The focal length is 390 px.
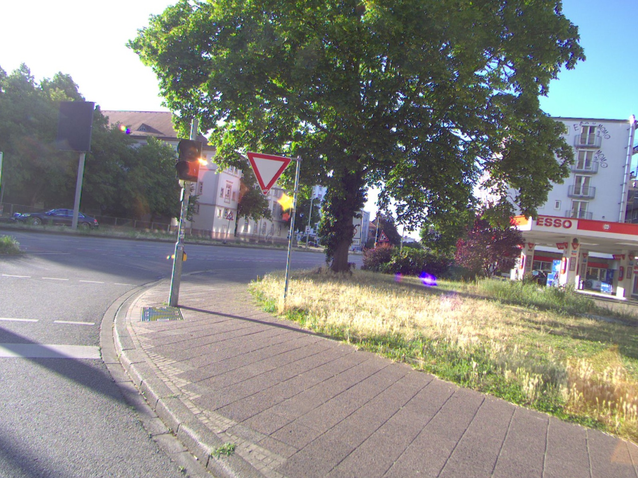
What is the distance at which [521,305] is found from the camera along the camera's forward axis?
12.5 meters

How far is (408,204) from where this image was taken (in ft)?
40.4

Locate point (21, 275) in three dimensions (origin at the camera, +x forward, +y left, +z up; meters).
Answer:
(9.43, 6.84, -0.82)

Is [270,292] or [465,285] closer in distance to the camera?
[270,292]

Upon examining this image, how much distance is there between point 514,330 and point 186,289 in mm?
7557

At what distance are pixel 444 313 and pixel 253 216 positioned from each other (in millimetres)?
56577

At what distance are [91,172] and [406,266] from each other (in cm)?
3633

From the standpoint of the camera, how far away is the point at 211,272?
582 inches

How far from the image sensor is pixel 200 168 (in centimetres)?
760

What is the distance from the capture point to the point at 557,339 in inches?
270

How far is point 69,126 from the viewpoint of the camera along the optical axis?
23.6 m

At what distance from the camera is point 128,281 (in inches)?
429

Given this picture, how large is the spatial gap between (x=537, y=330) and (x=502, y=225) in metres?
6.52

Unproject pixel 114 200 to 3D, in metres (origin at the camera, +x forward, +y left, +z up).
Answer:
(41.16, 20.65, 3.75)

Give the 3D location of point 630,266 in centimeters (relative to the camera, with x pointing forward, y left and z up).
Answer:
(2799, -2312, -197)

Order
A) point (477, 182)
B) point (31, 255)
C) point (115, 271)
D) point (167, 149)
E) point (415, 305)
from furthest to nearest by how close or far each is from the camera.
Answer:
1. point (167, 149)
2. point (31, 255)
3. point (115, 271)
4. point (477, 182)
5. point (415, 305)

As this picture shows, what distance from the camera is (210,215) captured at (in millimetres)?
58682

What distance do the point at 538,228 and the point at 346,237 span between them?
541 inches

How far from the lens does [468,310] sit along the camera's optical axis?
9615mm

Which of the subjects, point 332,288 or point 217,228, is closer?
point 332,288

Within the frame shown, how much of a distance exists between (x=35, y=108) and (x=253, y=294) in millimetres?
38376

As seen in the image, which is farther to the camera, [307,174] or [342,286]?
[342,286]

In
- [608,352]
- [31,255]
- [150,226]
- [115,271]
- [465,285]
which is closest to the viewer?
[608,352]
